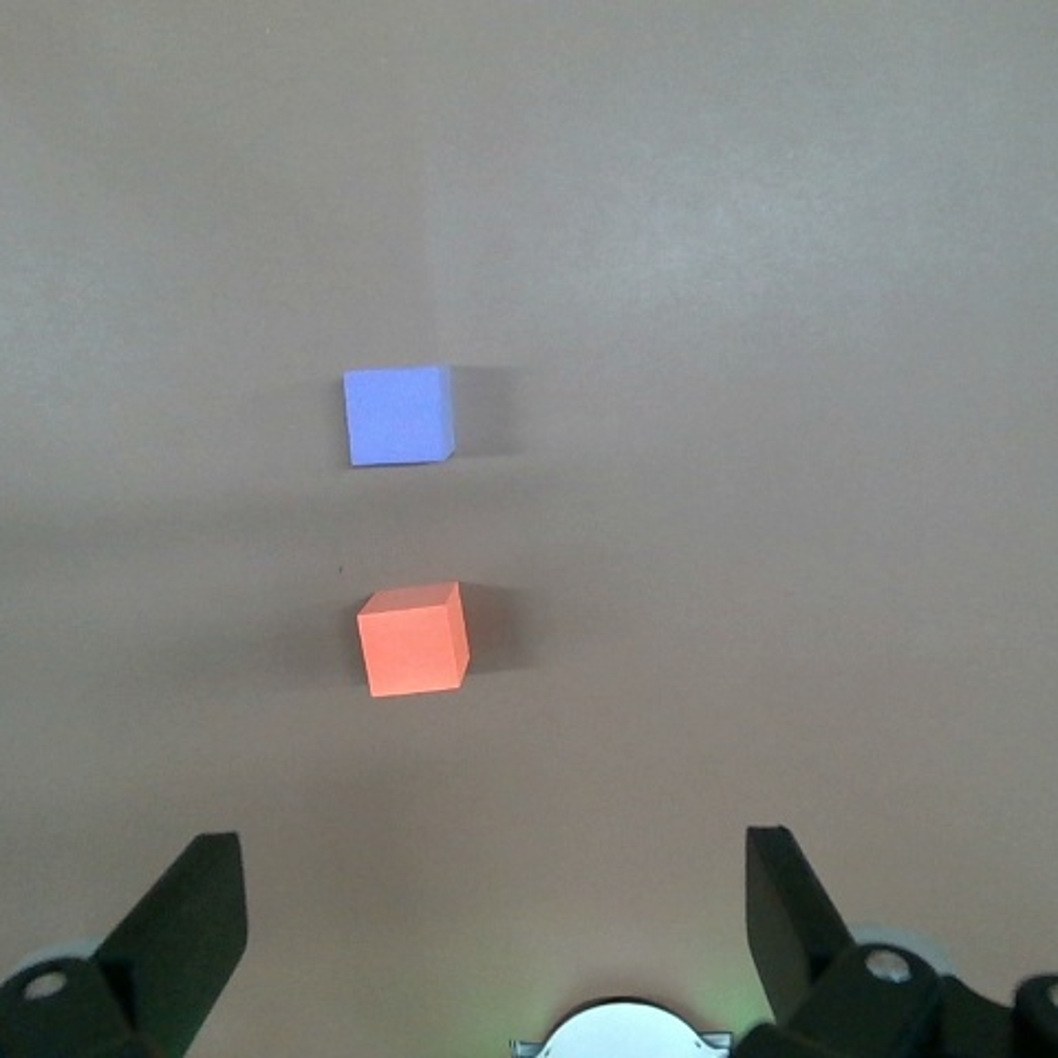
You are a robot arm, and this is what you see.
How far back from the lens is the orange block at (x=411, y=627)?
From the viewpoint of this photo, the orange block at (x=411, y=627) is 57.3 cm away.
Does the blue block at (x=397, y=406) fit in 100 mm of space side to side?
Yes.
